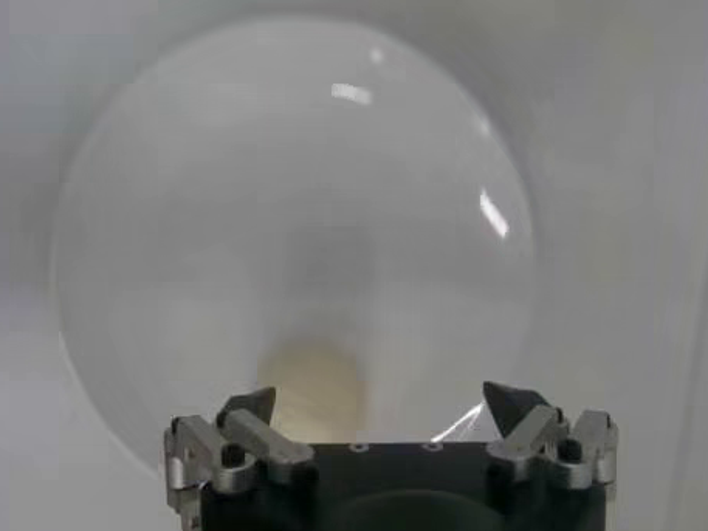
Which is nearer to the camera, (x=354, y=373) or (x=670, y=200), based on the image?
(x=354, y=373)

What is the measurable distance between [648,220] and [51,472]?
475mm

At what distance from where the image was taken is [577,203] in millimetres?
404

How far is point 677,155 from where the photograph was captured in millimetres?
429

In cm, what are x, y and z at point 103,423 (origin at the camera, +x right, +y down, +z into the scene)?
(-15.3, 9.6, 31.2)

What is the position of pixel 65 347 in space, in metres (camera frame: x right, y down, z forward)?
(-0.171, 0.049, 0.305)

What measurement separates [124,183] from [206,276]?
73 mm

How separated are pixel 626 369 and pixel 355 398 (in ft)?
0.80

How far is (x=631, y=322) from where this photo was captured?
1.406ft

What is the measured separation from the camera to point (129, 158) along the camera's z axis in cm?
30.4

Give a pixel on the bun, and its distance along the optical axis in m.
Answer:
[312,384], 0.347 m

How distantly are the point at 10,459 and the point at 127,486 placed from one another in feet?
0.23

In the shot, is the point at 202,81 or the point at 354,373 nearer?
the point at 202,81

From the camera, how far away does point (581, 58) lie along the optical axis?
1.301 feet

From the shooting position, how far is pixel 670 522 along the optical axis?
0.46 m

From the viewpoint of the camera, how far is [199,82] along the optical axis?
0.31 meters

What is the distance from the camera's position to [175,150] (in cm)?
31.3

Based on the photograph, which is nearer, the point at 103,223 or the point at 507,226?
the point at 103,223
